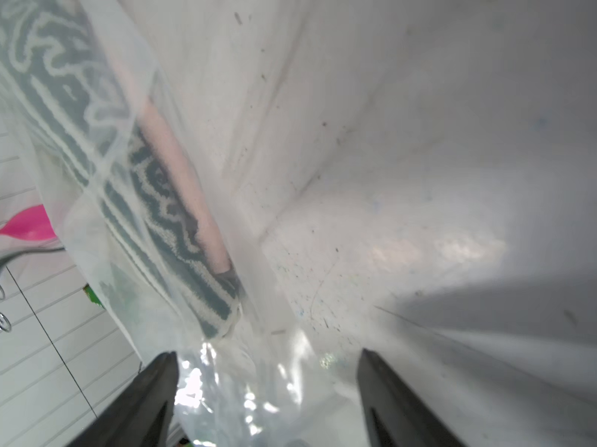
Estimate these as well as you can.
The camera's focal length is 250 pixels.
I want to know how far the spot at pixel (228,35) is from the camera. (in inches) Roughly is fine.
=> 4
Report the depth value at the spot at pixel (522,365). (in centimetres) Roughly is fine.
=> 8
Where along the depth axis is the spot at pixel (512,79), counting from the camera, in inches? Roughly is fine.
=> 2
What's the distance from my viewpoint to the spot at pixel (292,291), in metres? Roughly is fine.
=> 0.14
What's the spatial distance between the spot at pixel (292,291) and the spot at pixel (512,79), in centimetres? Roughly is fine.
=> 12
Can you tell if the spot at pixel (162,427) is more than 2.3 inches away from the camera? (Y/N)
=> Y
